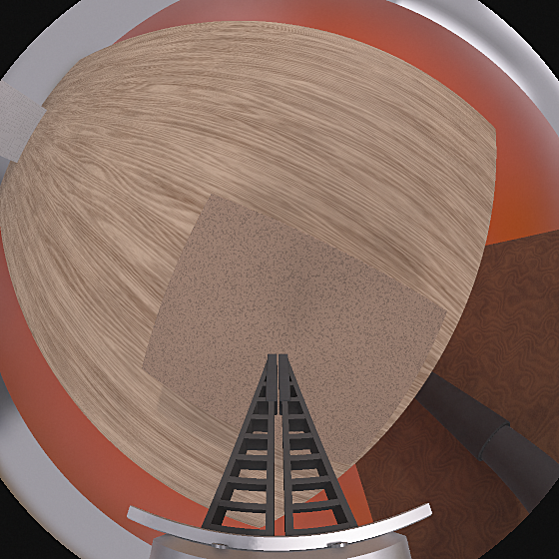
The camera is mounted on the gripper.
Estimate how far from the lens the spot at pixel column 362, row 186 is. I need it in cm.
About 19.9 centimeters from the camera.
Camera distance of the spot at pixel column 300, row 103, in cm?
I'd say 20.6 centimeters.
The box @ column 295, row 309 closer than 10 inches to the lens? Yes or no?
Yes
